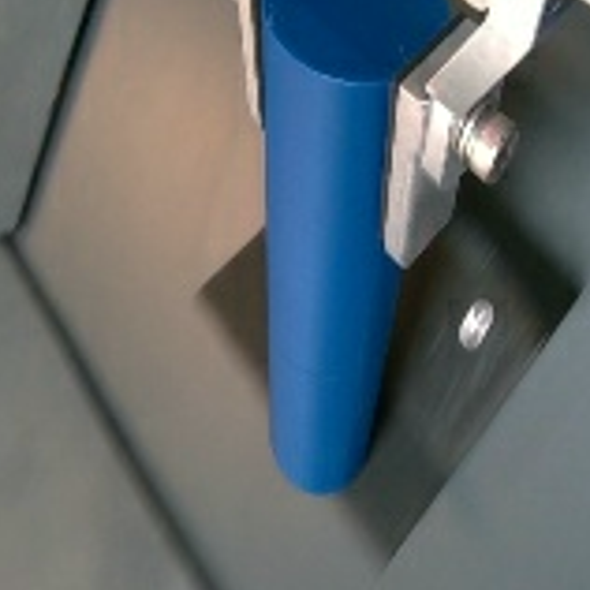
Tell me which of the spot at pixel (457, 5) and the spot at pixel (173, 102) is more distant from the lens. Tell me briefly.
Looks like the spot at pixel (173, 102).
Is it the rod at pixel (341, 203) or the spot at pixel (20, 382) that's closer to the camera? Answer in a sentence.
The rod at pixel (341, 203) is closer to the camera.
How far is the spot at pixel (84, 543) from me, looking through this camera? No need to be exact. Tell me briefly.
0.34 meters, roughly.
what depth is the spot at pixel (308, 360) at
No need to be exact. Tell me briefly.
Somewhere near 0.17 meters.
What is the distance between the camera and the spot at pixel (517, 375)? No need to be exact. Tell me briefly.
Depth: 0.22 meters.
